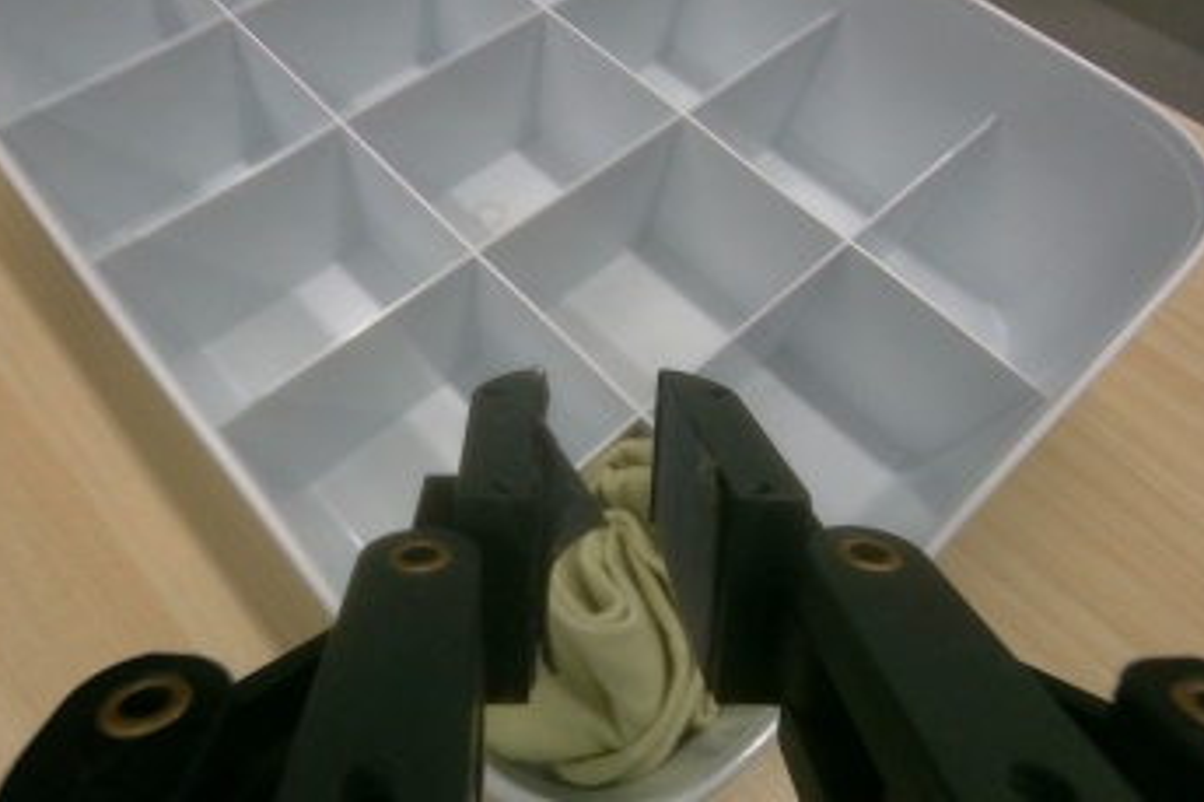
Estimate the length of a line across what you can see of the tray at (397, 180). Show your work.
Real size: about 24.1 cm
Edges: (89, 283), (1174, 283)
Size in the image = 1174 - 89 = 1085 px
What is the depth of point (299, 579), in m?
0.21
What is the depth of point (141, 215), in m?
0.27
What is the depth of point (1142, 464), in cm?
23.8
